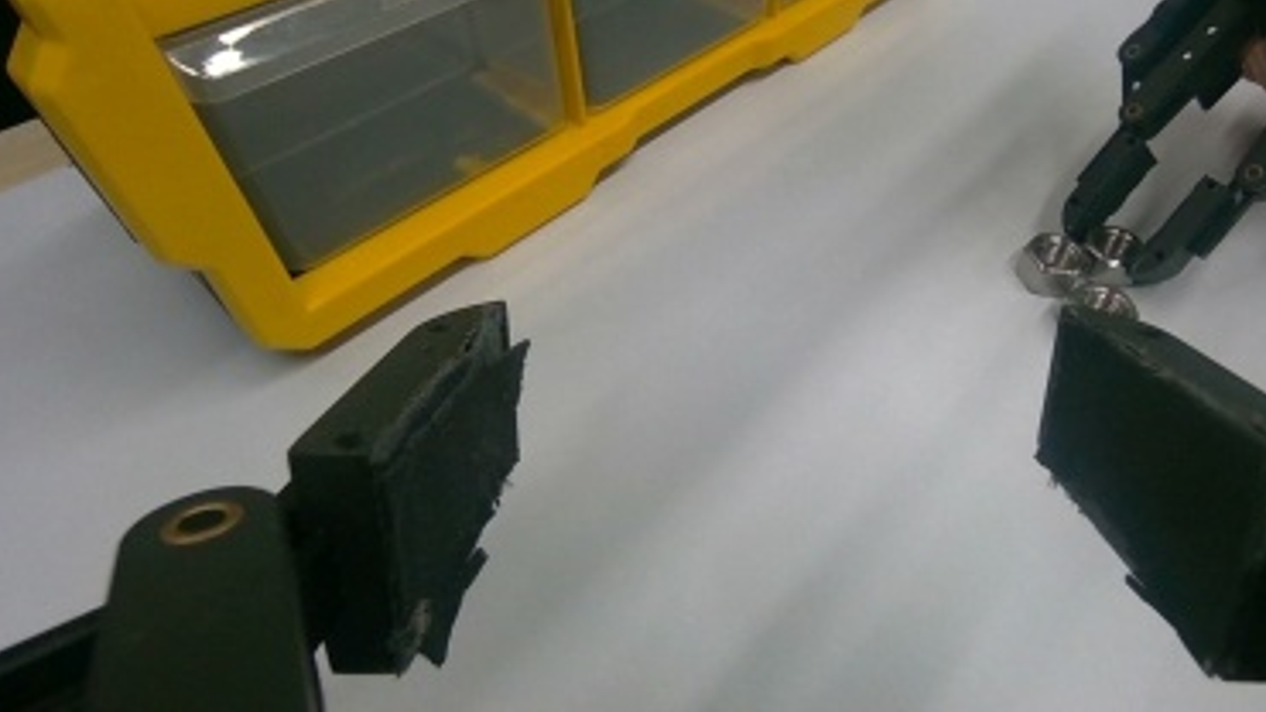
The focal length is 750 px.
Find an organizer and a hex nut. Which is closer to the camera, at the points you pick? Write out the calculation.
Organizer: pixel (343, 77), depth ≈ 21.1 cm
Hex nut: pixel (1055, 261), depth ≈ 26.3 cm
Depths: 21.1 < 26.3
Closer: organizer
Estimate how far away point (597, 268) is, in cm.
27.4
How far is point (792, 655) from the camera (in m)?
0.18
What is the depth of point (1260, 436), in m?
0.07
